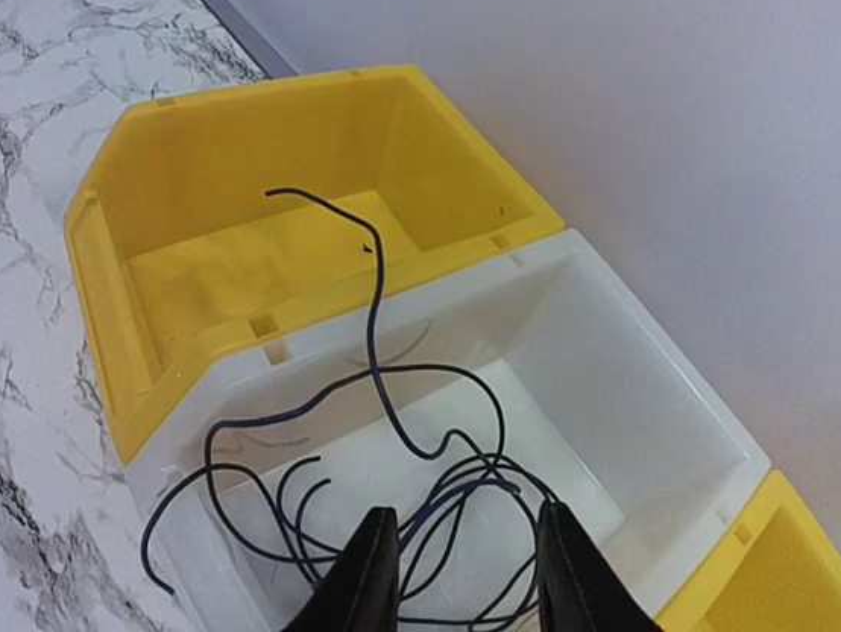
Turning the photo upside down by spinning it 180 degrees, on which side would the white bin at (x=617, y=420) appear, left or right?
Answer: left
If one sentence says the white bin at (x=617, y=420) is not left of centre and another says the white bin at (x=617, y=420) is not right of centre, which sentence is correct, the first or the second?
Answer: the first
